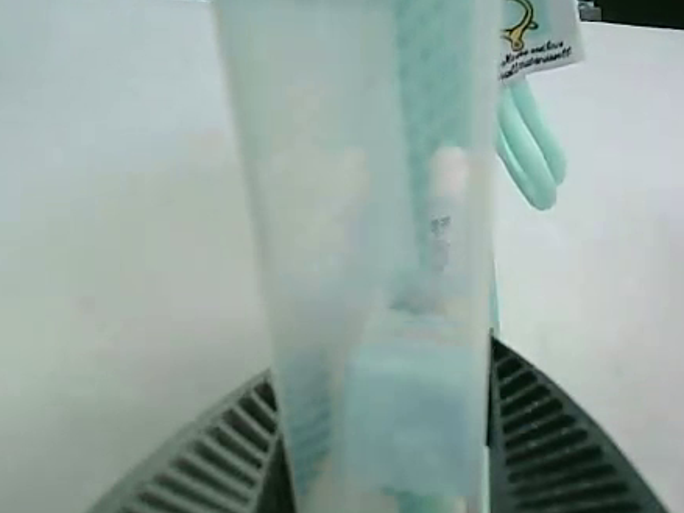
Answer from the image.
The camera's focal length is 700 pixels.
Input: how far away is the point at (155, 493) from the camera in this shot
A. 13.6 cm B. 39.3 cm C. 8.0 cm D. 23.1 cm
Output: A.
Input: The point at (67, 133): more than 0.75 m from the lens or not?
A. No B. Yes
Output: A.
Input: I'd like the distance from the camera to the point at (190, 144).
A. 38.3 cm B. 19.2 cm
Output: A.
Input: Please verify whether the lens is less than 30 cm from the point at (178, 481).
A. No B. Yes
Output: B.
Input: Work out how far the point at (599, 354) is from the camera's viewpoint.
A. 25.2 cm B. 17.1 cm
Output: A.
